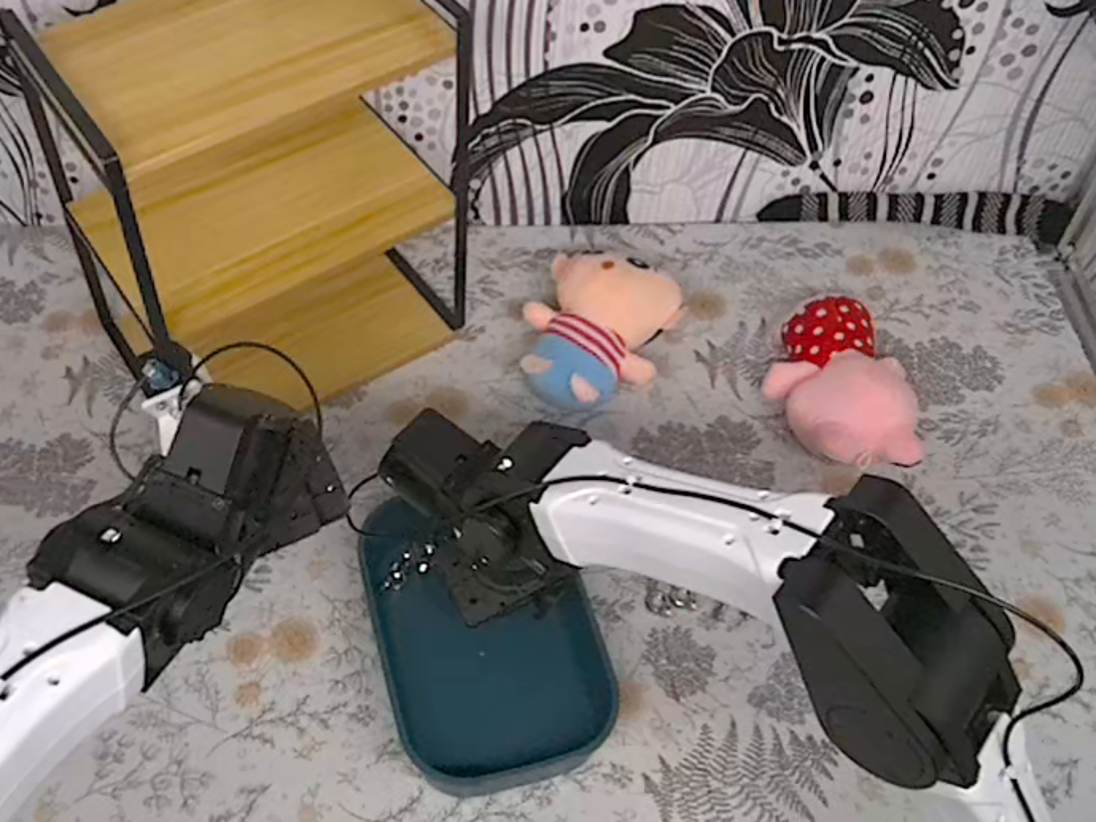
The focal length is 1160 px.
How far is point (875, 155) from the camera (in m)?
1.214
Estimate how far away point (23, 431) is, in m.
1.079
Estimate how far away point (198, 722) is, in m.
0.902
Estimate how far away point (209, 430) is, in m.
0.609
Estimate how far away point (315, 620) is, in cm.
95.5
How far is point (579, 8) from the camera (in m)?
1.078
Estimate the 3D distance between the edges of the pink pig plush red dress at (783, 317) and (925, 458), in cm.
18.5
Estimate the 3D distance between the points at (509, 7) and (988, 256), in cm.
57.1
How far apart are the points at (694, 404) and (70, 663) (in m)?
0.706
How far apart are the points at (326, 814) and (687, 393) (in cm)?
49.5
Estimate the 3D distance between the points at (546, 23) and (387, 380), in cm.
37.1
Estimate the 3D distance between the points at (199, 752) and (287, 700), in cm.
7.5
